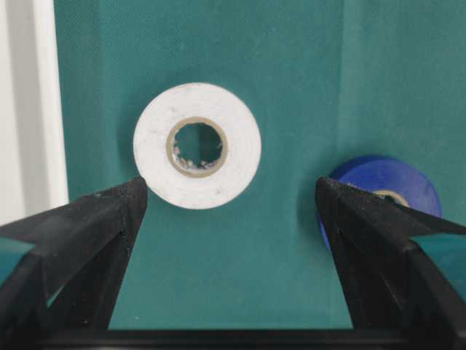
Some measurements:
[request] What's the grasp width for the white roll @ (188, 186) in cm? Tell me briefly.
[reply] The white roll @ (188, 186): about 7.6 cm.
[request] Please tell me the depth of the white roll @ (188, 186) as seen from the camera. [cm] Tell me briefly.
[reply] Its depth is about 28.3 cm.
